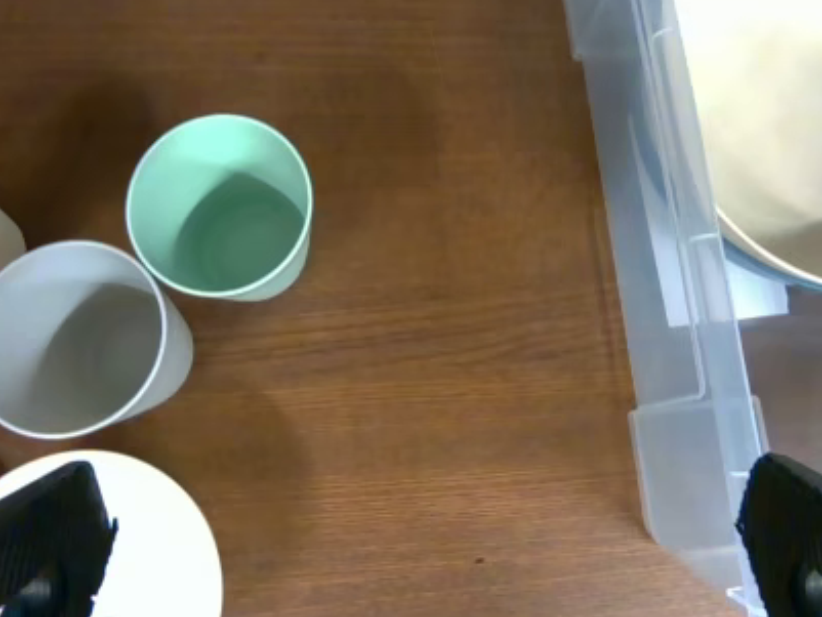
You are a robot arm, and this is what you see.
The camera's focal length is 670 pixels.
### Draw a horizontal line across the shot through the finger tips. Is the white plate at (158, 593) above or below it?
below

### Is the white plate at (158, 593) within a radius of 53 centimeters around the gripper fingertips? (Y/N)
Y

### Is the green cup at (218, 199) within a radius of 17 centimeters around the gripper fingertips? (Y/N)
N

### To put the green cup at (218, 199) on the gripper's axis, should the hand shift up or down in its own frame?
down

